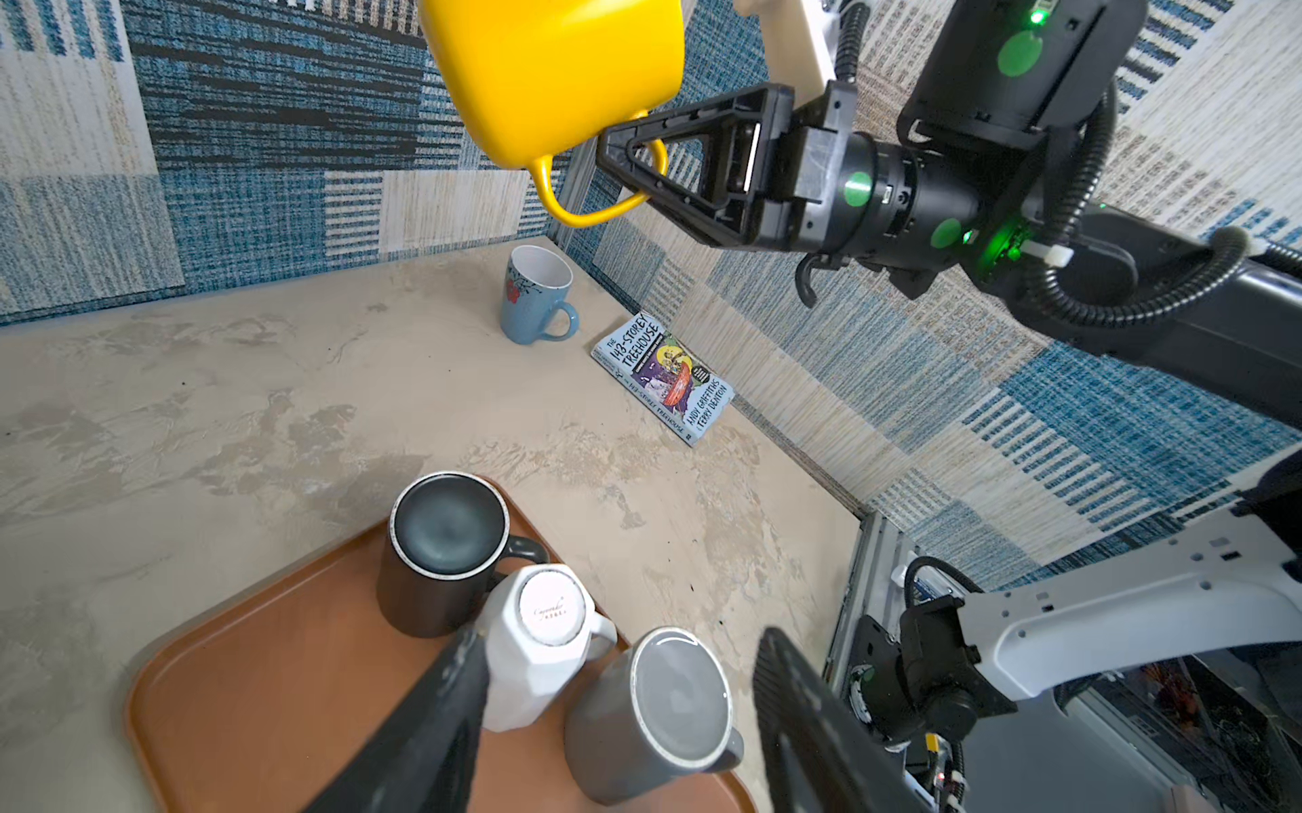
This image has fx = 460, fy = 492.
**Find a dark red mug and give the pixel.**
Not in frame

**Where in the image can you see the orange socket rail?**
Not in frame

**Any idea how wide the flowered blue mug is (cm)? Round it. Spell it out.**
Nine centimetres

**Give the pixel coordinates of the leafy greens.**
No leafy greens visible

